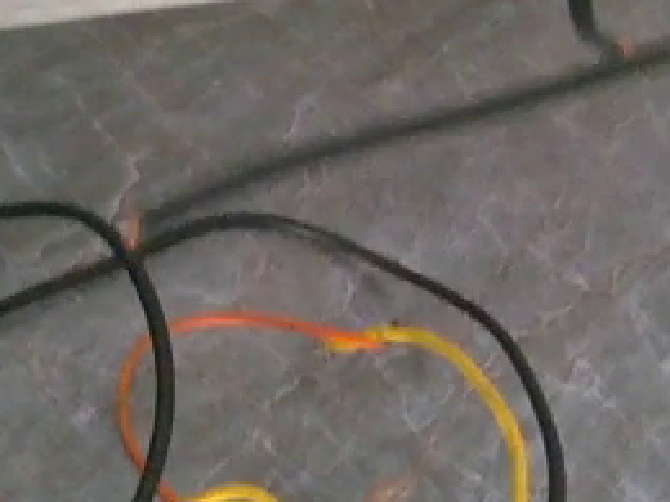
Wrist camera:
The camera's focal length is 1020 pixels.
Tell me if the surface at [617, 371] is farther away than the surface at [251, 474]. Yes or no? yes
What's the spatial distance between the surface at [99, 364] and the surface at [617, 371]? 12.9 centimetres
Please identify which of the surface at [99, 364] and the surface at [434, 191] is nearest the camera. the surface at [99, 364]
